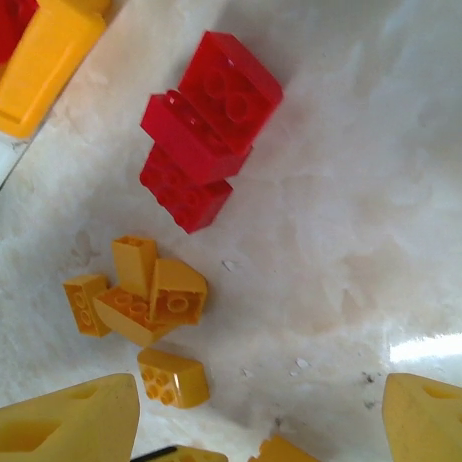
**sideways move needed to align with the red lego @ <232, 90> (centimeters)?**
left by 1.2

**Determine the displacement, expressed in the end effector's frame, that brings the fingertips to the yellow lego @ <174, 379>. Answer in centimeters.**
left by 6.0, down by 13.9 and forward by 14.4

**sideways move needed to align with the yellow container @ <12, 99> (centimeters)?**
left by 15.4

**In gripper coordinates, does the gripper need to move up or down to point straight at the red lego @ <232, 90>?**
up

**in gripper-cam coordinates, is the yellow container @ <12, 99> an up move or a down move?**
up

